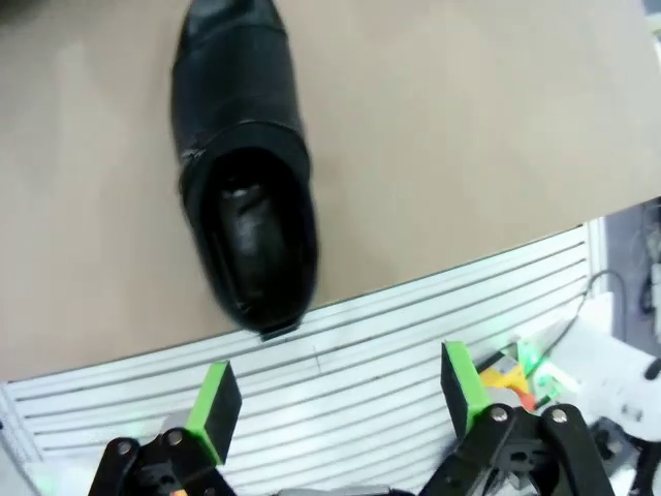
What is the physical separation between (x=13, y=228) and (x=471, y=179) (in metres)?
0.413

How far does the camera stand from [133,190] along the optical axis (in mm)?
260

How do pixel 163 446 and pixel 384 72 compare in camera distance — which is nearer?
pixel 163 446

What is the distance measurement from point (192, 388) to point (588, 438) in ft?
1.492

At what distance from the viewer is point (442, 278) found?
48.2 centimetres

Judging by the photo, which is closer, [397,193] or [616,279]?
[397,193]

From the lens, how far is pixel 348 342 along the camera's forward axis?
468 mm

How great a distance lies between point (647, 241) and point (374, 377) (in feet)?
6.864

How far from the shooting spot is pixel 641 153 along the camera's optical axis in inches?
14.73

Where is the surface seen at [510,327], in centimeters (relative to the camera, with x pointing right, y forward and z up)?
(26.9, 51.9, -11.0)

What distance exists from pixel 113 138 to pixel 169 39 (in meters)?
0.092

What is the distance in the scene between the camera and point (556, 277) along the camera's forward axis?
52.6cm

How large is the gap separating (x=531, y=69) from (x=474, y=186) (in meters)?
0.151

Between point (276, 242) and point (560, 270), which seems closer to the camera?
point (276, 242)

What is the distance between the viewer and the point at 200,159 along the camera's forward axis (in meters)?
0.187

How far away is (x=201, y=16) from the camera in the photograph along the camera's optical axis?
21.9cm

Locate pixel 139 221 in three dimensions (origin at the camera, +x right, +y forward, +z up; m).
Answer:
(-0.152, 0.265, 0.026)

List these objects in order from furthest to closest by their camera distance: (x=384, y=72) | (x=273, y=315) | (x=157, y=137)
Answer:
(x=384, y=72) → (x=157, y=137) → (x=273, y=315)

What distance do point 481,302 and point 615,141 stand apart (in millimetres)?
290

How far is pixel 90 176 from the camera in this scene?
250 mm

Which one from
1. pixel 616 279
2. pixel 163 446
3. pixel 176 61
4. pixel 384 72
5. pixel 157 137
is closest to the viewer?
pixel 163 446

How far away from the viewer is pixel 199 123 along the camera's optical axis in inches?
8.03

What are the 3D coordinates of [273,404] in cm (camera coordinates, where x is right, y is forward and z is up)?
(-8.0, 46.1, -19.7)
